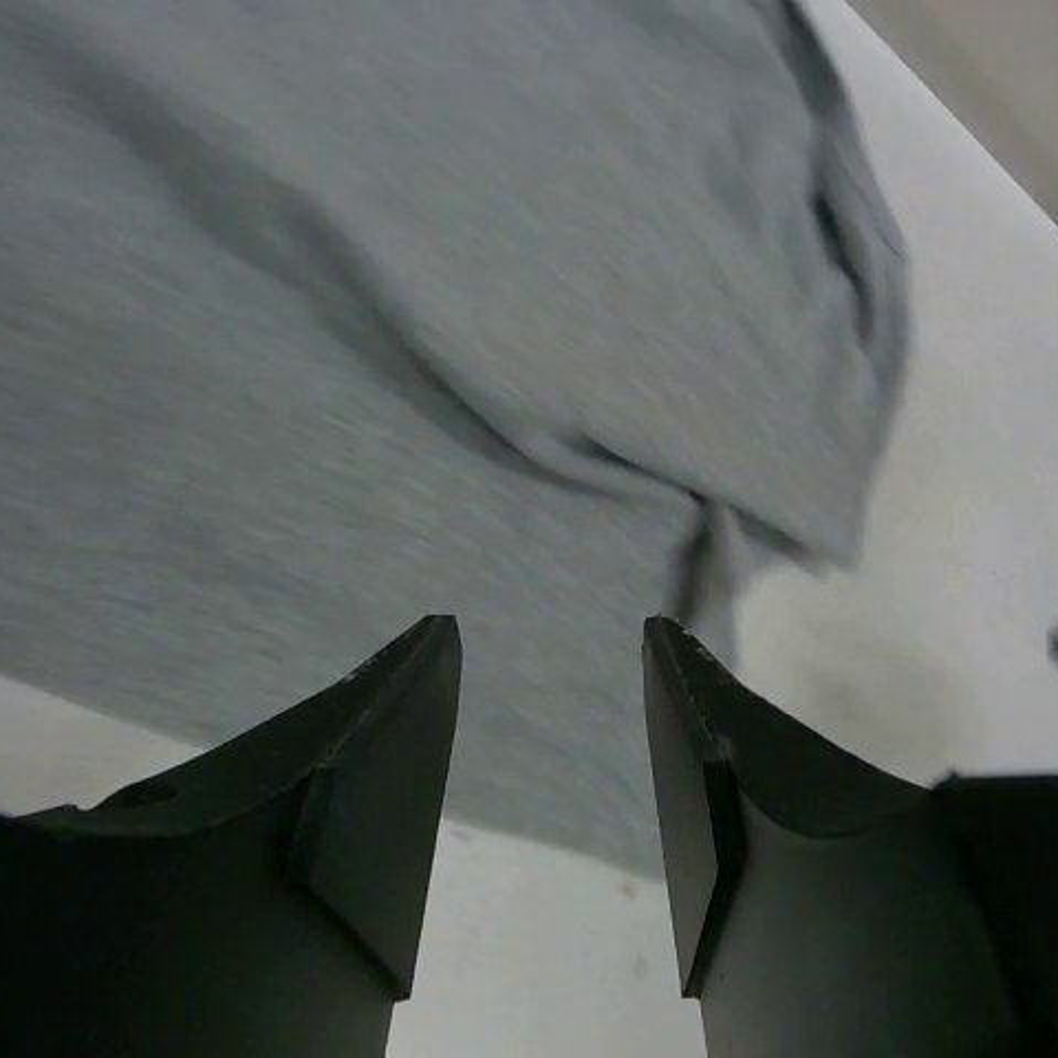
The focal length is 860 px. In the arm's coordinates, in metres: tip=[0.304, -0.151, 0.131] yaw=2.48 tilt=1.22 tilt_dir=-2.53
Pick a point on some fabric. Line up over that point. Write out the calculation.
Fabric: pixel (318, 325)
Spot straight below the gripper: (293, 679)
Offset right in the image ~ -0.002 m
Offset up in the image ~ 0.108 m
Image right, in the arm's axes = (cos(yaw), sin(yaw)) = (cos(2.48), sin(2.48)) = (-0.789, 0.614)
Image up, in the arm's axes = (-sin(yaw), cos(yaw)) = (-0.614, -0.789)
Move = offset right * image right + offset up * image up = -0.002 * (-0.789, 0.614) + 0.108 * (-0.614, -0.789) = (-0.065, -0.086) m
Goal = tip + move = (0.304, -0.151) + (-0.065, -0.086) = (0.239, -0.237) m
Distance to move = sqrt((-0.065)**2 + (-0.086)**2) = 0.108 m
Already lined up (within 0.02 m)? 0.108 >= 0.02, so no
